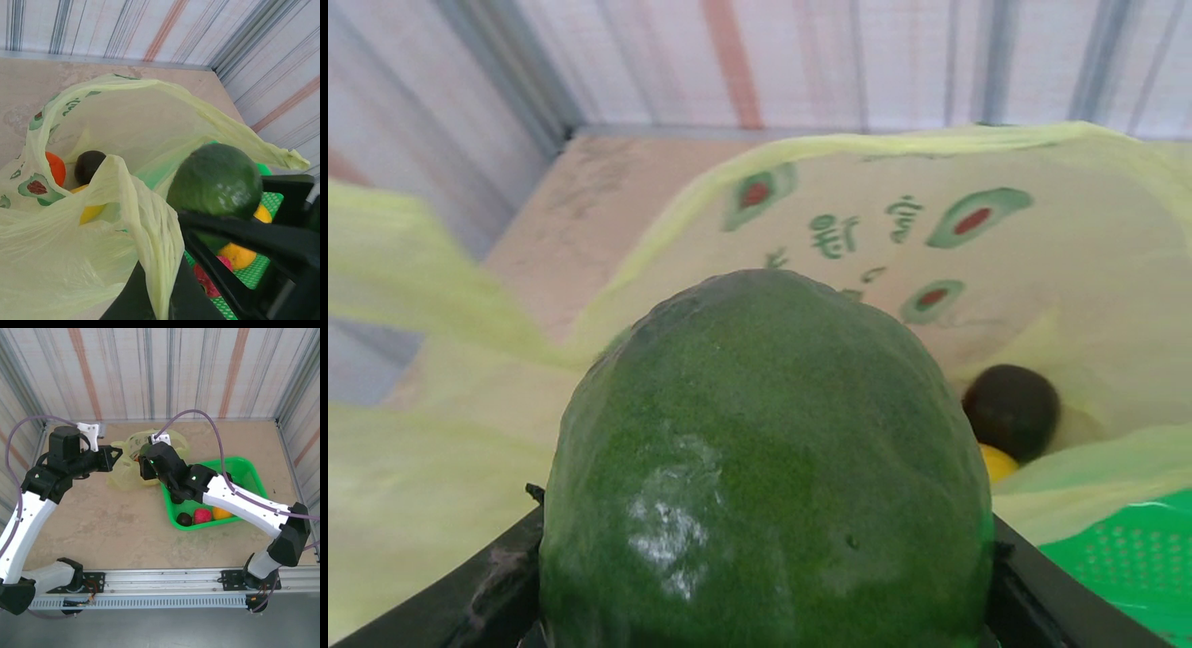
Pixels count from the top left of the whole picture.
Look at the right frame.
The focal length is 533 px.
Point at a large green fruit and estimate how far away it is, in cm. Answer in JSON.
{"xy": [767, 459], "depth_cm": 6.1}
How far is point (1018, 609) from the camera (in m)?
0.063
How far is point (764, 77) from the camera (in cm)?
58.2
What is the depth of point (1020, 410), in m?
0.319
